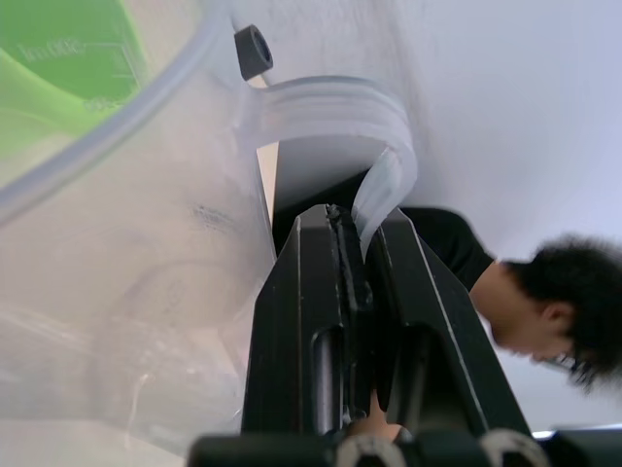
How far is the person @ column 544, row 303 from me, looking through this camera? 73.8 centimetres.
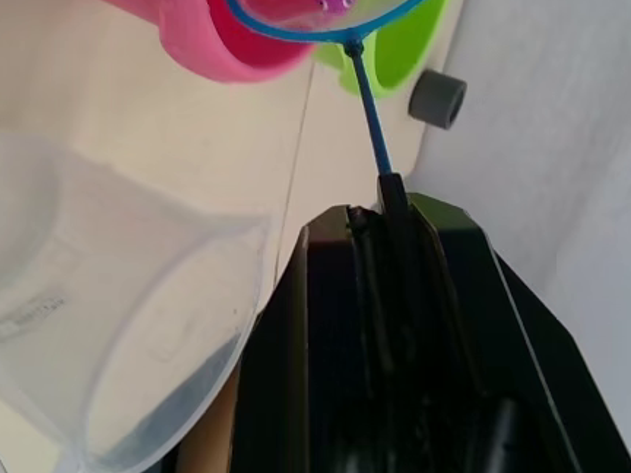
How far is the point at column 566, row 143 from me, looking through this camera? 76.4 centimetres.
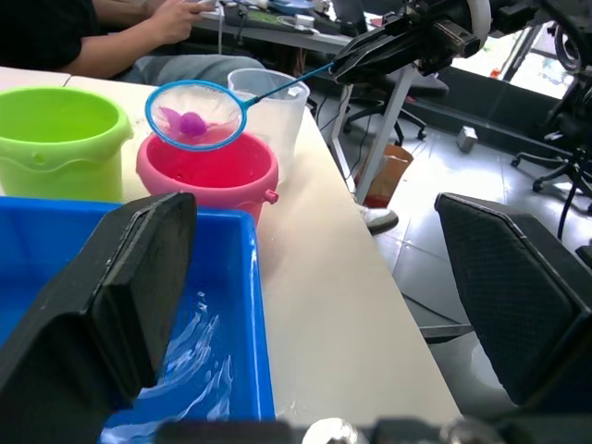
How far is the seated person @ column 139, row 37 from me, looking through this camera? 85.2 centimetres.
